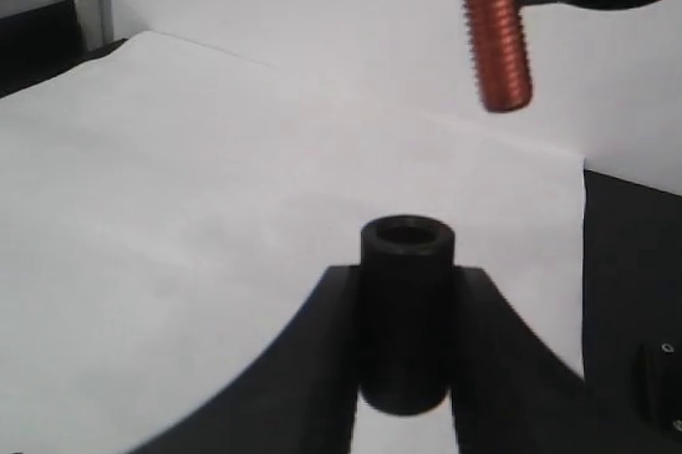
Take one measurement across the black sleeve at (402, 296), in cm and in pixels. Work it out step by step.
Actual span ≈ 3.6 cm
Opposite edges: (388, 413), (412, 216)
Span in pixels = √((412 - 388)² + (413 - 216)²) = 198 px
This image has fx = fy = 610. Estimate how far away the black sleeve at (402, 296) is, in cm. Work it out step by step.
Depth = focal length × actual span / span in pixels = 610 × 3.6 / 198 = 11.1 cm
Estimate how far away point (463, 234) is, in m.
0.55
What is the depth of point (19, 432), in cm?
33.8
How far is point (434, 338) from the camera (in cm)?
10.6
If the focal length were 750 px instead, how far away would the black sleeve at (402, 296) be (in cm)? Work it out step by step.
Depth = focal length × actual span / span in pixels = 750 × 3.6 / 198 = 13.6 cm
